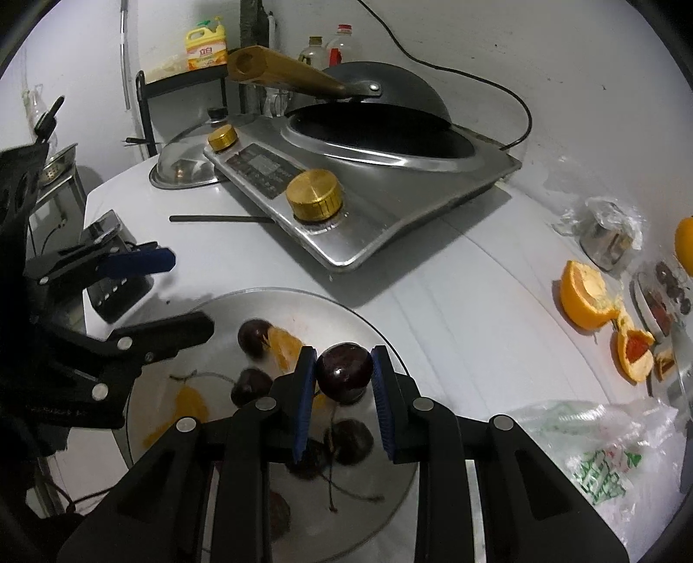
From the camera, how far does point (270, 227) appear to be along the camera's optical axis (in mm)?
294

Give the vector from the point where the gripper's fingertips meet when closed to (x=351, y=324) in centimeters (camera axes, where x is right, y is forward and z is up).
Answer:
(0.5, 5.1, 0.9)

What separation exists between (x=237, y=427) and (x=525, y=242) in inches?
15.62

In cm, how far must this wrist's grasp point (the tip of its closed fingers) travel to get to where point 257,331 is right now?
7.1

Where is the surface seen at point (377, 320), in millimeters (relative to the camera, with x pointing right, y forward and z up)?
(29, 218, -31)

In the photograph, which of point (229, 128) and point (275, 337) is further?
point (229, 128)

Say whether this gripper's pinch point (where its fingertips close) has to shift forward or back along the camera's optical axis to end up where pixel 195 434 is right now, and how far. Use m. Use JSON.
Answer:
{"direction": "back", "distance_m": 0.072}

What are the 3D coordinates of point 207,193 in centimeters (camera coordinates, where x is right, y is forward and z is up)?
(-20.5, 35.0, 13.6)

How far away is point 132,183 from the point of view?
398 mm

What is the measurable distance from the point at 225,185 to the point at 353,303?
0.292 meters

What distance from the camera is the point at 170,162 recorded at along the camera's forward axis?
39.6 centimetres

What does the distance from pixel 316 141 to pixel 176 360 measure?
244 millimetres

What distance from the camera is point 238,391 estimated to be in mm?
139

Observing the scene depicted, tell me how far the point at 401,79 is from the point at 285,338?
38.9 cm

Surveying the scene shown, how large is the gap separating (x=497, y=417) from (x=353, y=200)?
6.84 inches

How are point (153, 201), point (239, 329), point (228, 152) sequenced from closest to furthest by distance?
1. point (239, 329)
2. point (228, 152)
3. point (153, 201)

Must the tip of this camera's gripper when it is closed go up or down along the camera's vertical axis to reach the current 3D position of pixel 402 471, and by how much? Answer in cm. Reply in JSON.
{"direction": "down", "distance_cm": 6.5}

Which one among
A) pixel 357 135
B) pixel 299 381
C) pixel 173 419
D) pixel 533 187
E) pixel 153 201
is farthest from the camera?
pixel 533 187

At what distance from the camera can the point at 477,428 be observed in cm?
6.5

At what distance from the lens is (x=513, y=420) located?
0.199 ft

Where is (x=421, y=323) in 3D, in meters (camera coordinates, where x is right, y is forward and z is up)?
(0.067, 0.218, -0.034)

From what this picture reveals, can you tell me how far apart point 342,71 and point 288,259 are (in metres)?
0.303

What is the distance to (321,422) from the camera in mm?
138

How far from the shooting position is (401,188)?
0.213 meters

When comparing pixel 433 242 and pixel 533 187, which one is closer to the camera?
pixel 433 242

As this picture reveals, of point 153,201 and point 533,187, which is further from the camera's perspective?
point 533,187

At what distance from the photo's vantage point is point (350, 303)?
228 mm
